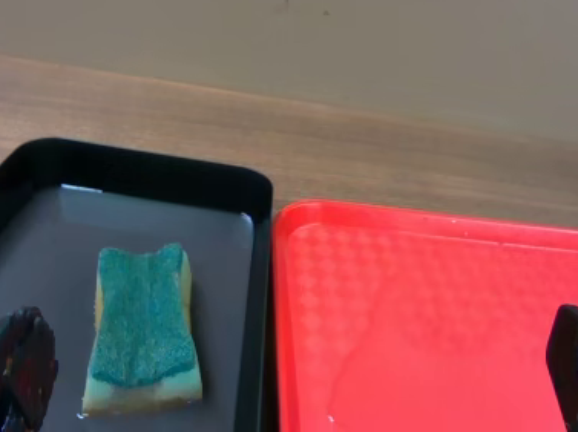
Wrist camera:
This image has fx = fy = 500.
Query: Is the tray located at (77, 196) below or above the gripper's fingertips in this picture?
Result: Above
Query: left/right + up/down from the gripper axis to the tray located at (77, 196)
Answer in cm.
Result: Left: 17.3 cm, down: 12.3 cm
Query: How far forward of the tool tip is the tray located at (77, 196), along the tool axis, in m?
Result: About 0.260 m
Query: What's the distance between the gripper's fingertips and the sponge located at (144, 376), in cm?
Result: About 17.5 cm
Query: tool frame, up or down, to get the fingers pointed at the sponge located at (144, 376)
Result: Down
